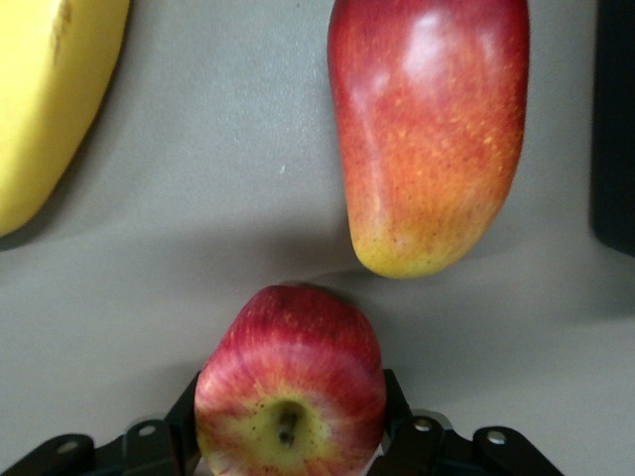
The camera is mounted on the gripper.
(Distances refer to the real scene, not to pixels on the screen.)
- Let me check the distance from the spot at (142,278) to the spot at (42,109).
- 0.076 m
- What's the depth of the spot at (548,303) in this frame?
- About 0.178 m.
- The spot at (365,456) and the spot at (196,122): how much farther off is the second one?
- About 0.036 m further away.
